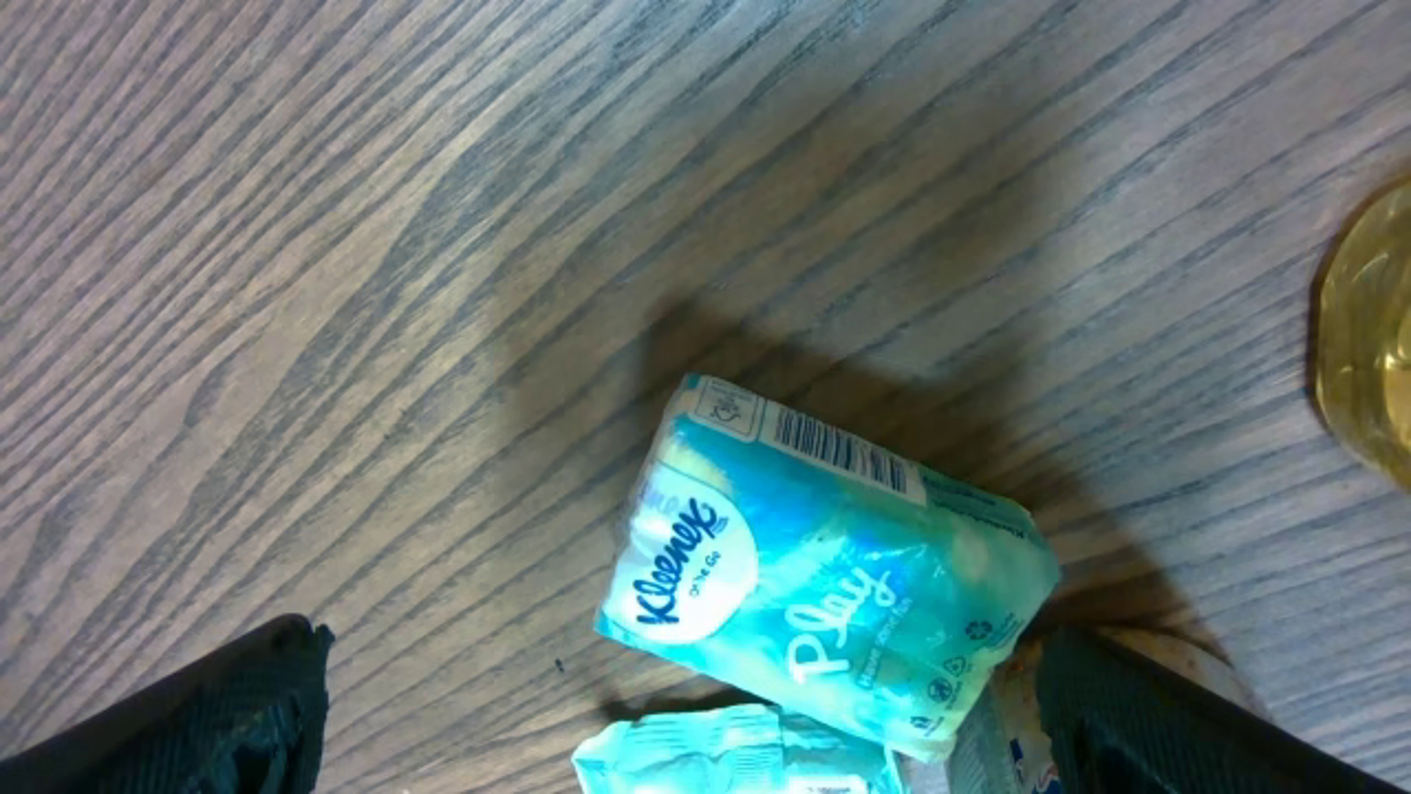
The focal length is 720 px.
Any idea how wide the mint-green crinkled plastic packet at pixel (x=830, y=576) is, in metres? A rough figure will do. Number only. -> 0.07
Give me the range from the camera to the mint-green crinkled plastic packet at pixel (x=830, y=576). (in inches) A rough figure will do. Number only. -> 5
